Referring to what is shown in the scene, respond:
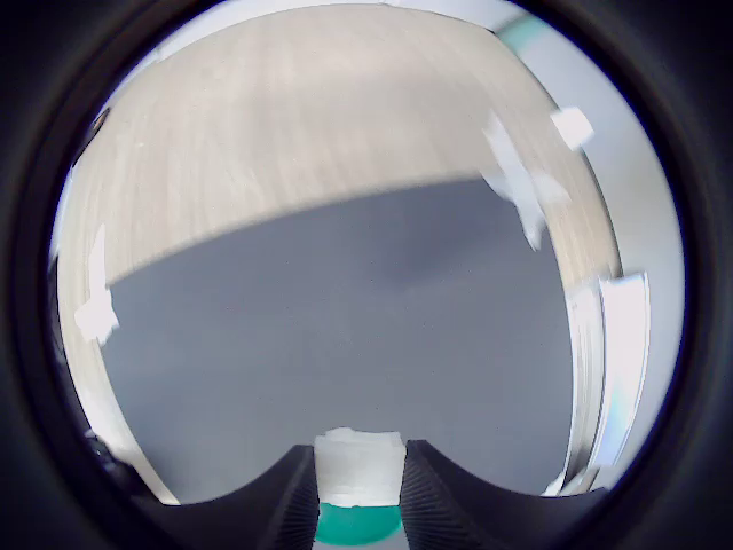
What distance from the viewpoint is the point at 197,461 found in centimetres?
15.5

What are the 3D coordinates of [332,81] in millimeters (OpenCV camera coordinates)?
(-29, -159, 201)

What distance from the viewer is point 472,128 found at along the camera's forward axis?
22.2 centimetres

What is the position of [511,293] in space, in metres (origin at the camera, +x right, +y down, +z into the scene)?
(0.101, 0.007, 0.212)

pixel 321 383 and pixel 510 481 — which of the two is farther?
pixel 510 481

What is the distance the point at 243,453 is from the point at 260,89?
266 millimetres

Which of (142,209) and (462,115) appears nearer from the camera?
(142,209)

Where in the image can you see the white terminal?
[359,464]

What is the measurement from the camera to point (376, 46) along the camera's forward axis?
21.5cm

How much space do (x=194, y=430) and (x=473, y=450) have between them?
20.2 centimetres

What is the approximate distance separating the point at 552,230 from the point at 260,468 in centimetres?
29.2

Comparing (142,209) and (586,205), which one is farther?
(586,205)

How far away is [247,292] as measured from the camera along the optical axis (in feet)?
0.582

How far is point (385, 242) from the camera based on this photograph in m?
0.196

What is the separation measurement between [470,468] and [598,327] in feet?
0.663

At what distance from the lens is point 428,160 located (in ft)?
0.685

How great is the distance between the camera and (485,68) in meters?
0.242

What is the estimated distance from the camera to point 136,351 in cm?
15.5
